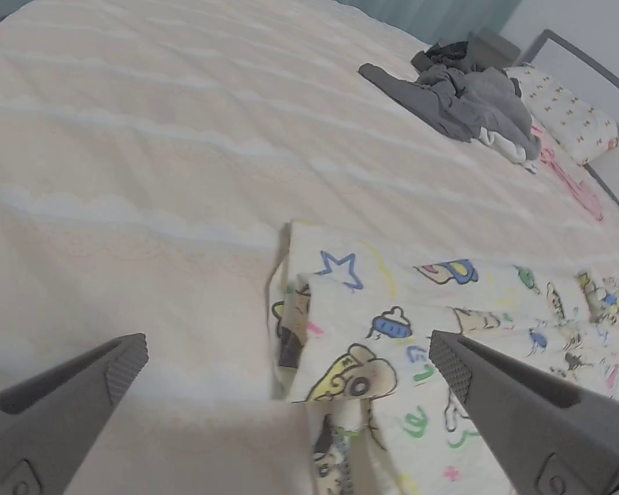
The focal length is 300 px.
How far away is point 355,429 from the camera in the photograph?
0.399ft

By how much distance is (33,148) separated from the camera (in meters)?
0.125

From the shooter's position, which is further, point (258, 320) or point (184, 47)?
point (184, 47)

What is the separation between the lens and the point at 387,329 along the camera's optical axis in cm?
13.7

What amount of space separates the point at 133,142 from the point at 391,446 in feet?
0.689

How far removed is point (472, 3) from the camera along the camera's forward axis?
126.5cm

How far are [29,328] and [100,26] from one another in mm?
314

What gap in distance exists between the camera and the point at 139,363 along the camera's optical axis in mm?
96

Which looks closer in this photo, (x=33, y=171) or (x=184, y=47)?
(x=33, y=171)

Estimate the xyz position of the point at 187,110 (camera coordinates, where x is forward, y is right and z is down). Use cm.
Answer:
(19.9, -9.2, -10.1)

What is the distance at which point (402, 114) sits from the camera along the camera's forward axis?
1.224 ft

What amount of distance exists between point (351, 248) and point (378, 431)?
0.304 feet

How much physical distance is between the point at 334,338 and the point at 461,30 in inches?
81.74

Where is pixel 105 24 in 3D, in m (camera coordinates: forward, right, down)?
(0.225, -0.222, -0.234)

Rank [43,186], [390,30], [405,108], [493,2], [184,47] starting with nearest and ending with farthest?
[43,186] → [184,47] → [405,108] → [390,30] → [493,2]

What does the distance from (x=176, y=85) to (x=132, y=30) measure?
0.127 meters

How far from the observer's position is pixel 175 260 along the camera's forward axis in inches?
5.40

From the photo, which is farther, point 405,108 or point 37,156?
point 405,108

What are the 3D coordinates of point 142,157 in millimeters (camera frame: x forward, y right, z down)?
(159, -100, -51)

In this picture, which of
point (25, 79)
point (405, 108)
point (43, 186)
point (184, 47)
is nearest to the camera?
point (43, 186)

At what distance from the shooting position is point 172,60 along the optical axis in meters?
0.230

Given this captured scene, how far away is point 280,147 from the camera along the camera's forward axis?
0.719 ft

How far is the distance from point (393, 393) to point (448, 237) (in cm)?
16.3
